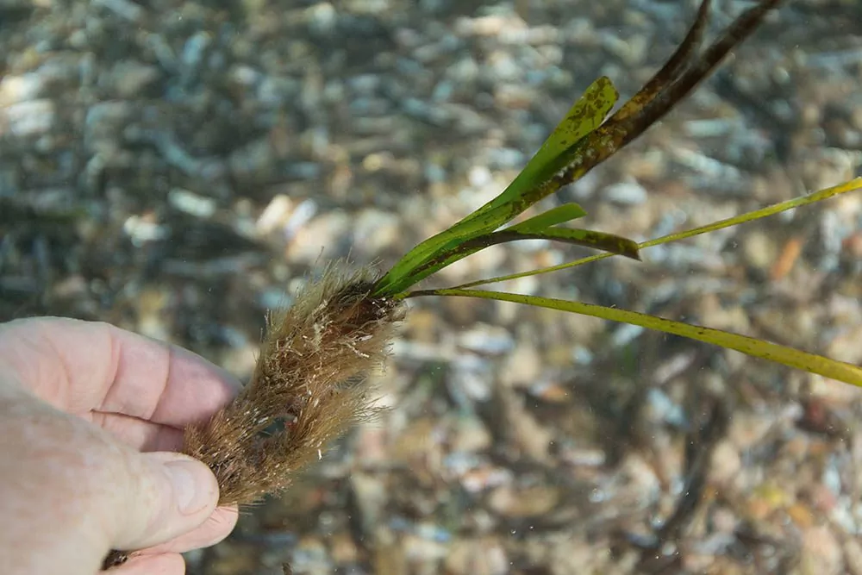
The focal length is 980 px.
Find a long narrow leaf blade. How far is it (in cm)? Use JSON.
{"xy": [516, 189], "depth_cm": 21.5}
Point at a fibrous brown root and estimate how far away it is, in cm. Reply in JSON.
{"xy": [298, 388], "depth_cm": 26.4}
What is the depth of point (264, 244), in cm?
34.5
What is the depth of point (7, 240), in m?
0.343
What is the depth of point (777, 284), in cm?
34.7
